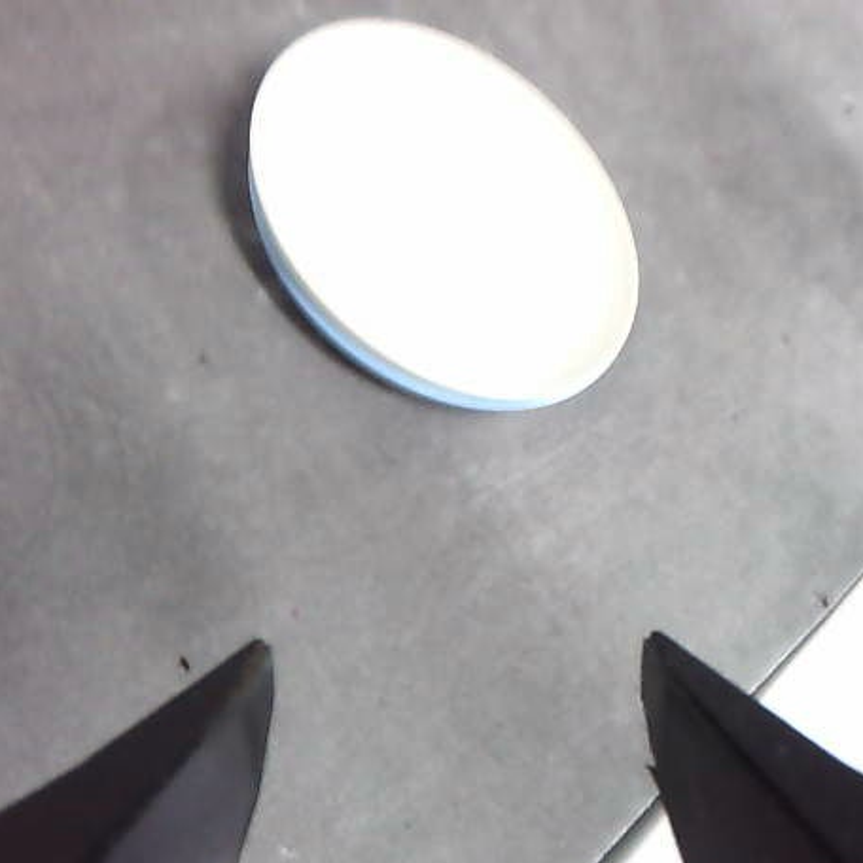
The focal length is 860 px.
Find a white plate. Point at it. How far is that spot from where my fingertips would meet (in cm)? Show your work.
Where the fingertips would meet: at (467, 661), depth ≈ 12.3 cm
White plate: at (443, 211), depth ≈ 44.8 cm
Ahead = object depth − fingertip depth = 44.8 − 12.3 = 32.5 cm
Right of the fingertips ≈ -1.0 cm
Down from the fingertips ≈ -15.7 cm
Straight-line distance = √(ahead² + right² + down²) = √(32.5² + (-1.0)² + (-15.7)²) = 36.1 cm
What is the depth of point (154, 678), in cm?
30.0
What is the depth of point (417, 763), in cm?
32.9
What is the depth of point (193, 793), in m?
0.093
